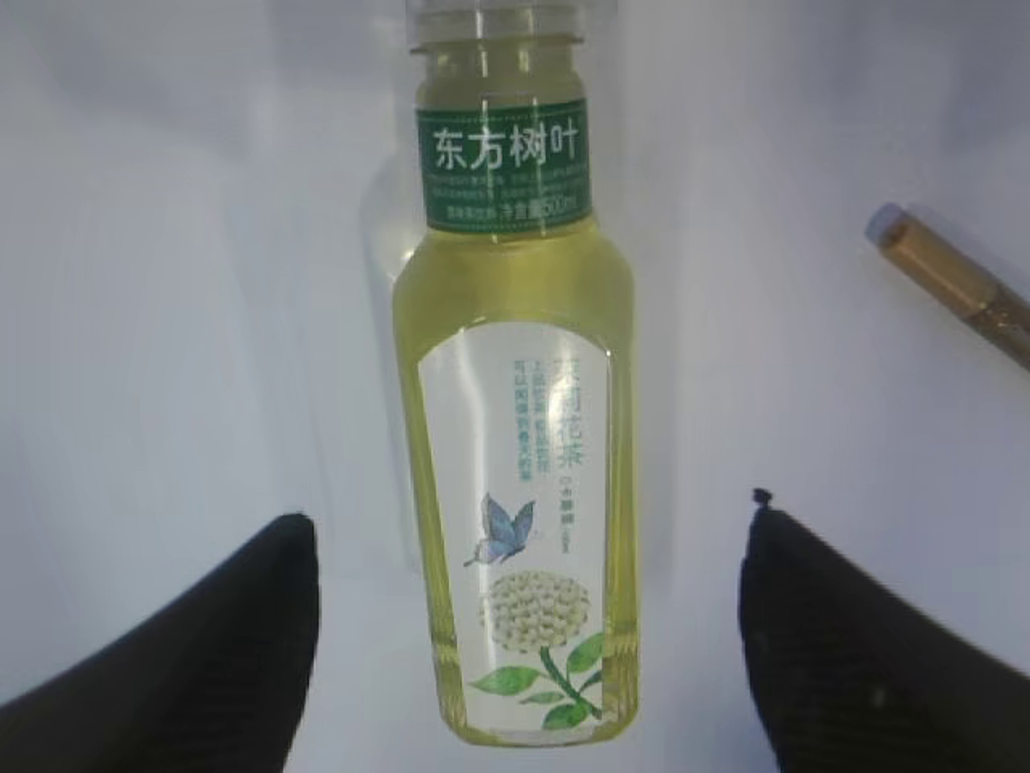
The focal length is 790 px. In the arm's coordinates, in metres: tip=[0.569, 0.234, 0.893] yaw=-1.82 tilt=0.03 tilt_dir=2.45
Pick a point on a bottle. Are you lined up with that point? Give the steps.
Bottle: at (512, 297)
Going straight down, the gripper lands at: (531, 386)
Gap right in the image ≈ -0.004 m
Gap up in the image ≈ 0.021 m
Image right, in the arm's axes = (cos(yaw), sin(yaw)) = (cos(-1.82), sin(-1.82)) = (-0.247, -0.969)
Image up, in the arm's axes = (-sin(yaw), cos(yaw)) = (0.969, -0.247)
Move = gap right × image right + gap up × image up = -0.004 × (-0.247, -0.969) + 0.021 × (0.969, -0.247) = (0.021, -0.001) m
New position = tip + move = (0.569, 0.234) + (0.021, -0.001) = (0.590, 0.233) m
Length of the move = √(0.021² + (-0.001)²) = 0.021 m
Lined up (within 0.02 m)? 0.021 ≥ 0.02, so no
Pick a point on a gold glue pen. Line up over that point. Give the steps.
Gold glue pen: at (950, 274)
Going straight down, the gripper lands at: (531, 386)
Gap right in the image ≈ 0.118 m
Gap up in the image ≈ 0.012 m
Image right, in the arm's axes = (cos(yaw), sin(yaw)) = (cos(-1.82), sin(-1.82)) = (-0.247, -0.969)
Image up, in the arm's axes = (-sin(yaw), cos(yaw)) = (0.969, -0.247)
Move = gap right × image right + gap up × image up = 0.118 × (-0.247, -0.969) + 0.012 × (0.969, -0.247) = (-0.018, -0.117) m
New position = tip + move = (0.569, 0.234) + (-0.018, -0.117) = (0.551, 0.117) m
Length of the move = √((-0.018)² + (-0.117)²) = 0.118 m
Lined up before the move (within 0.02 m)? 0.118 ≥ 0.02, so no
